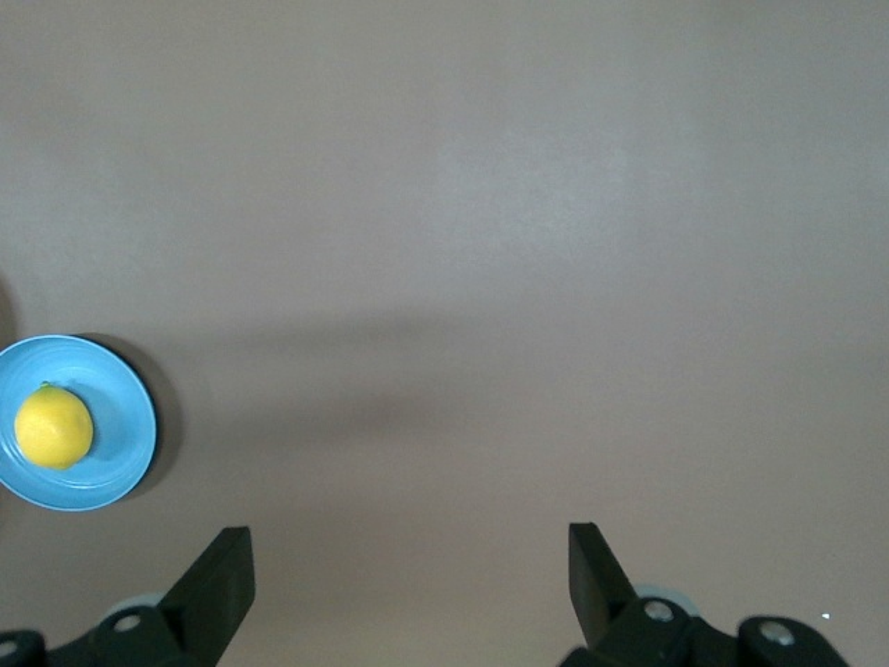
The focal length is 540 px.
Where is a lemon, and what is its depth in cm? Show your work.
Location: (53, 423)
Endpoints: (40, 466), (67, 391)
Apparent size = √((67 − 40)² + (466 − 391)²) = 80 px
True size ≈ 7.8 cm
Depth = focal length × true size ÷ apparent size = 540 × 7.8 ÷ 80 = 52.6 cm
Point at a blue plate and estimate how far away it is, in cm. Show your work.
Location: (70, 361)
Endpoints: (78, 338), (78, 510)
Apparent size = 510 − 338 = 172 px
True size ≈ 19.3 cm
Depth = focal length × true size ÷ apparent size = 540 × 19.3 ÷ 172 = 60.6 cm
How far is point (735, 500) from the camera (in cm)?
60.9
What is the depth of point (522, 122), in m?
0.553
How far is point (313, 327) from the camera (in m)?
0.586
